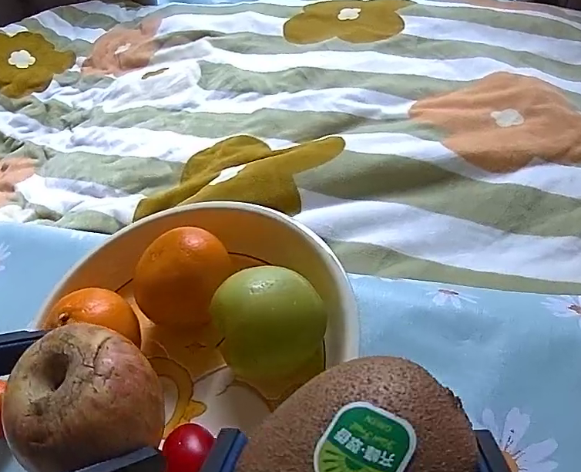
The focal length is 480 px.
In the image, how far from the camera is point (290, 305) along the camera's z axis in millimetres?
210

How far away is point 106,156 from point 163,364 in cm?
65.1

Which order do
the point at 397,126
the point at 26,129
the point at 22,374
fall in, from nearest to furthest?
the point at 22,374
the point at 397,126
the point at 26,129

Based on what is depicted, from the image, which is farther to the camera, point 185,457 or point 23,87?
point 23,87

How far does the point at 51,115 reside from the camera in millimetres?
986

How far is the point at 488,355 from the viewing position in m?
0.225

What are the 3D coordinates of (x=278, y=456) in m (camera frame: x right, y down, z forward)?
(-0.003, 0.046, 0.093)

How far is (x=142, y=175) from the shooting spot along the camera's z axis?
2.412ft

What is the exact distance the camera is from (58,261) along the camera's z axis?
13.80 inches

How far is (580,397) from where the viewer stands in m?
0.196

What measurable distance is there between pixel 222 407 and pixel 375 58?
74.5 centimetres

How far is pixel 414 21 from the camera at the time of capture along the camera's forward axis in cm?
88.1

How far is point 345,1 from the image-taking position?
1.008 metres

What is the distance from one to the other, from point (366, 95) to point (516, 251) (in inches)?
14.92

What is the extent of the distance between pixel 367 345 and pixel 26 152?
955 mm

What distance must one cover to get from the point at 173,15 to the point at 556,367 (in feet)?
3.911

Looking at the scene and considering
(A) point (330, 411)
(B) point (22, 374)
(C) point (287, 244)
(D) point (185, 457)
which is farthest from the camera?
(C) point (287, 244)

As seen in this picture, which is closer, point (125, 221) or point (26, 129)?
point (125, 221)

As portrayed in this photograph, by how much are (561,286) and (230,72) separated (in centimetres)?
70.7

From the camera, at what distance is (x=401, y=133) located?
2.099 feet

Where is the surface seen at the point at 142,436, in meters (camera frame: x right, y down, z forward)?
(-0.058, 0.072, 0.161)

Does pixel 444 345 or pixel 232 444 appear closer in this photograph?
pixel 232 444

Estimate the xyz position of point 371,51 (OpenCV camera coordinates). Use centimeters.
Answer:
(14.1, -35.2, 83.8)
